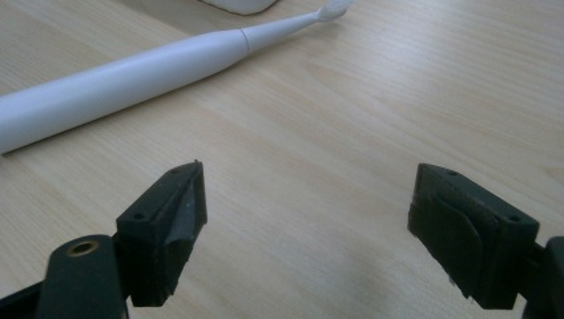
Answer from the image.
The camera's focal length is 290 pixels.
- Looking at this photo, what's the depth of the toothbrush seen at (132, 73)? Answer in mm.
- 159 millimetres
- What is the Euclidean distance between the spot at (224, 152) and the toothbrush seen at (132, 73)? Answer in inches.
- 2.7 inches
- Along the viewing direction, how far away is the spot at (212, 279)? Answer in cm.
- 12.1 centimetres
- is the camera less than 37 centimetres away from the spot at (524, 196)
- yep
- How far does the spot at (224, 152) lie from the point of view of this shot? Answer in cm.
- 15.4 centimetres
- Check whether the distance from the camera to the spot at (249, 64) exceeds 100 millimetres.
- yep
